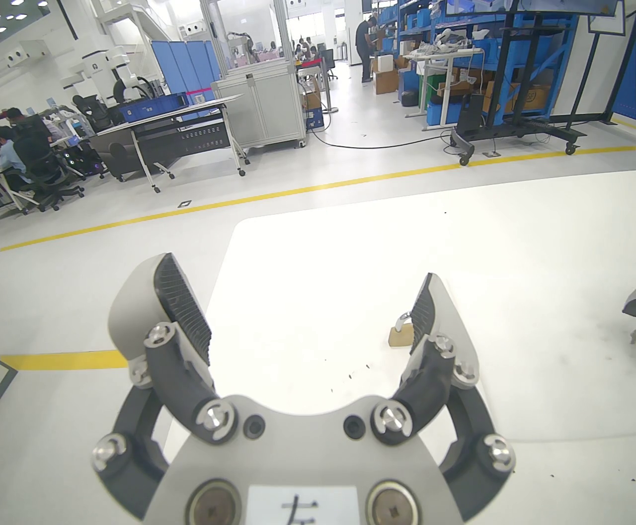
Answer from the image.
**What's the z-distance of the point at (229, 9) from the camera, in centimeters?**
222.0 cm.

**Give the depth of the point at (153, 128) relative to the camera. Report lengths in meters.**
2.388 m.

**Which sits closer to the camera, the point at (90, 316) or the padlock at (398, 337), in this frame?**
The padlock at (398, 337).

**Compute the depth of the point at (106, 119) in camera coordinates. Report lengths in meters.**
2.881 m.

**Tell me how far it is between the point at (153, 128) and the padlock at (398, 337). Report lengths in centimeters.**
311.4 cm.

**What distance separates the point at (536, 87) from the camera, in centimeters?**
215.4 cm.

